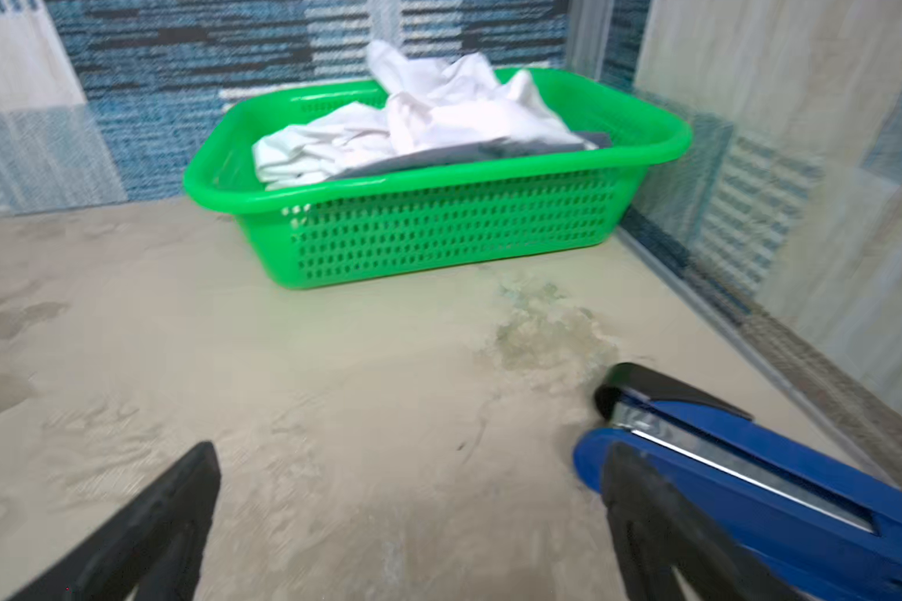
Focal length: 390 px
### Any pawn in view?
No

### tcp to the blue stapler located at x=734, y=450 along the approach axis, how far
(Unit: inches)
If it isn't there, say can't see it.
~2.2 inches

